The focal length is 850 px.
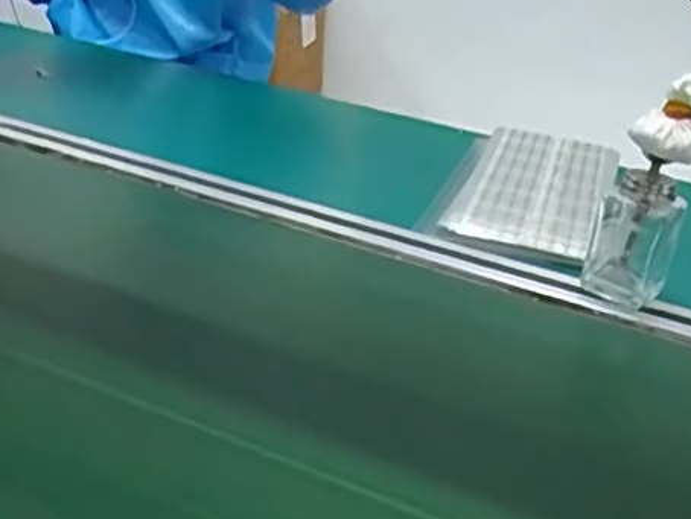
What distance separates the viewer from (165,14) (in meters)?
1.293

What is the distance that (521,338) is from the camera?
64.8 cm

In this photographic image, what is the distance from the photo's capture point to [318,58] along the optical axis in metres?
2.602

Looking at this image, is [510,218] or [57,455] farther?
[510,218]

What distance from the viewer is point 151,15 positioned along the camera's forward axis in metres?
1.403

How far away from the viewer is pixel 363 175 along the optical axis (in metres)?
1.476

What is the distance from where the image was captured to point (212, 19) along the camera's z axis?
1339 mm

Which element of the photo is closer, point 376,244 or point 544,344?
point 544,344

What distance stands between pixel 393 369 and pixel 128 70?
0.926 metres

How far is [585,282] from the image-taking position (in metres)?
0.679

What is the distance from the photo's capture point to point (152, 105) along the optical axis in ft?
4.659

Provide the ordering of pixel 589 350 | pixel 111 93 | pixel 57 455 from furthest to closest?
pixel 111 93 → pixel 589 350 → pixel 57 455

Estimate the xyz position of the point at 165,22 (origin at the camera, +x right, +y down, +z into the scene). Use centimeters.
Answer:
(-27.2, -35.9, 129.8)

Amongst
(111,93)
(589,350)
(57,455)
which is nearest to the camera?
(57,455)

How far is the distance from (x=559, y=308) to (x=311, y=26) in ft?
6.507

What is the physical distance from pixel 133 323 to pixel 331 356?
14.9cm

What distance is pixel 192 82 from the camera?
1388 mm

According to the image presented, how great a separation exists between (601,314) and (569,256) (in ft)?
0.234

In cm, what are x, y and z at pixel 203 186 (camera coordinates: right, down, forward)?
(-13.7, -7.0, 82.3)

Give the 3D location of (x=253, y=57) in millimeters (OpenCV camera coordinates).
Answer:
(-157, -345, 1461)

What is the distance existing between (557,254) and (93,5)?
1059 mm

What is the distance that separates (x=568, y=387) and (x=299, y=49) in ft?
6.748

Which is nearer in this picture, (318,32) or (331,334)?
(331,334)
